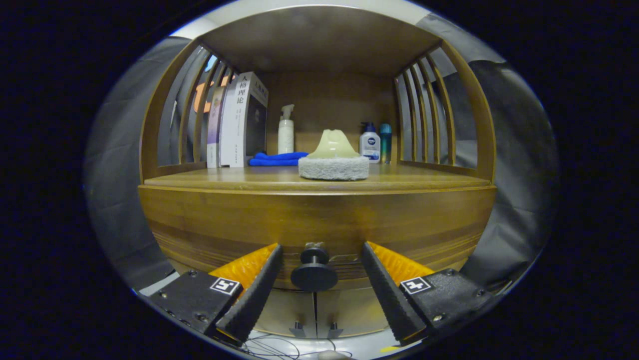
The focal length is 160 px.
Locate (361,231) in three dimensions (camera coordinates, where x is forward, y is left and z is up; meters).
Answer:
(0.134, -0.033, -0.049)

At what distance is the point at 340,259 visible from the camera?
139 millimetres

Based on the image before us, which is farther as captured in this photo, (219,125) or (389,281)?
(219,125)

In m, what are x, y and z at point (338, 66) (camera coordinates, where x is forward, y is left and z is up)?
(0.374, -0.045, 0.426)

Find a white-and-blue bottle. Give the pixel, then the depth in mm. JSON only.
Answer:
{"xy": [370, 142], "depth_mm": 436}

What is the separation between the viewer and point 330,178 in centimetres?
14.3

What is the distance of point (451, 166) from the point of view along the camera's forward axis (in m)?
0.24

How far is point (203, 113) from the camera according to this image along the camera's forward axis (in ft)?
0.84

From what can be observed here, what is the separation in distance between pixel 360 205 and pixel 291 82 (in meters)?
0.51

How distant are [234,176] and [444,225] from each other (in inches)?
9.98

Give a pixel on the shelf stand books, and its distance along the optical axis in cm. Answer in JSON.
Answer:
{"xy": [239, 120], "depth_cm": 28.4}

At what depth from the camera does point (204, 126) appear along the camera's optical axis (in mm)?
273

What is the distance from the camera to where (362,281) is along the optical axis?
0.481 feet

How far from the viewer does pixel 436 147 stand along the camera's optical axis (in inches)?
11.09

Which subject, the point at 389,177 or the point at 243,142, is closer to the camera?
the point at 389,177

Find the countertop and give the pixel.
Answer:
[209, 177]

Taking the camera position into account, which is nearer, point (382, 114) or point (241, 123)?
point (241, 123)

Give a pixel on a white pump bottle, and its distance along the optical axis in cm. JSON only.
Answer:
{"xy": [285, 131], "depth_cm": 40.8}

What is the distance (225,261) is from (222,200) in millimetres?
88

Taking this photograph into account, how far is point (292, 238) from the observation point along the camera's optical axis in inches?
5.24

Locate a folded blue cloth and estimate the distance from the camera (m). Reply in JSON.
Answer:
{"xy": [277, 159], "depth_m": 0.328}

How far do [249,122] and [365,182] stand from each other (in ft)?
1.04
